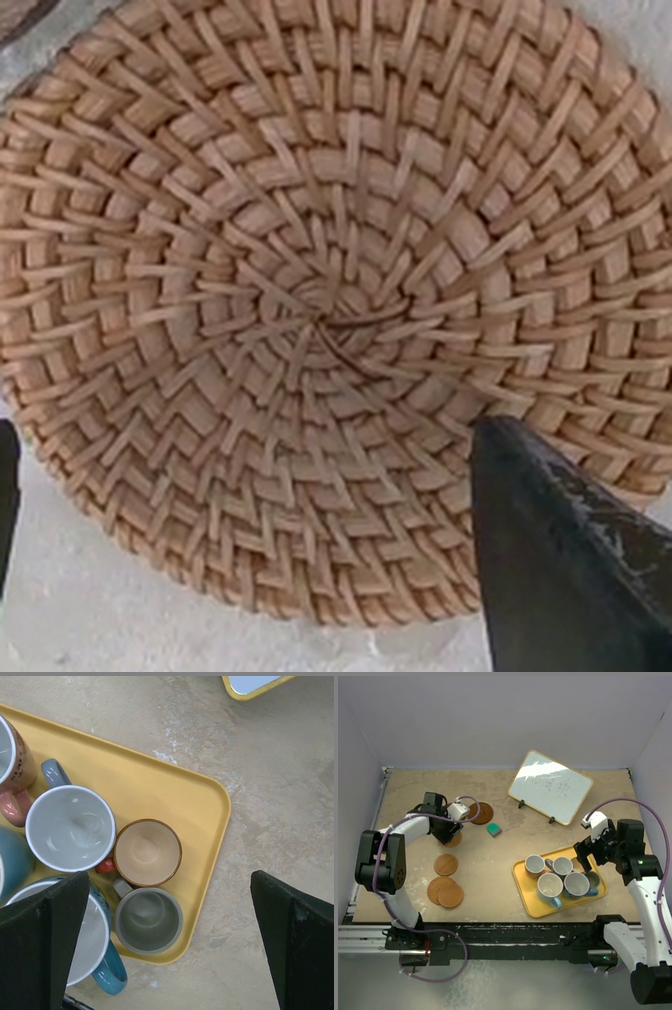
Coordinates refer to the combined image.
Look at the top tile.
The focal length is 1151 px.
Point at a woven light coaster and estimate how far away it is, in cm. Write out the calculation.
Location: (352, 273)
Opposite edges: (45, 462), (649, 89)
Size in pixels = √((649 - 45)² + (462 - 89)²) = 710 px
True size ≈ 9.5 cm
Depth = focal length × true size / size in pixels = 1151 × 9.5 / 710 = 15.4 cm
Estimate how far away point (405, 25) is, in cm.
13.6
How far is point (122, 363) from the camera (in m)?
0.154
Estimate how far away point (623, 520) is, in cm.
10.7
